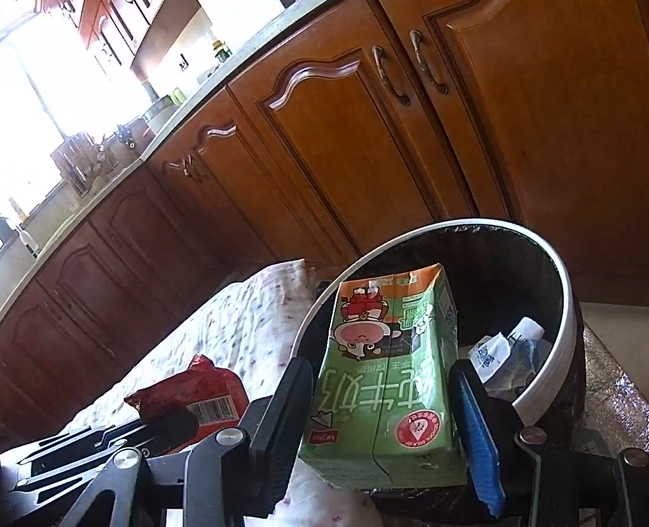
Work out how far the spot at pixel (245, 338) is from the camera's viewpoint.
Approximately 38.4 cm
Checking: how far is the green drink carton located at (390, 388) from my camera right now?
Approximately 10.3 cm
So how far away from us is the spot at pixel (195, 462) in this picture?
Approximately 6.8 cm
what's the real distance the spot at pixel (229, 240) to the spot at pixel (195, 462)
Approximately 146.8 cm
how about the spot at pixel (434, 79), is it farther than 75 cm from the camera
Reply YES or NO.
NO
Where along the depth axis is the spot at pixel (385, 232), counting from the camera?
Approximately 85.0 cm
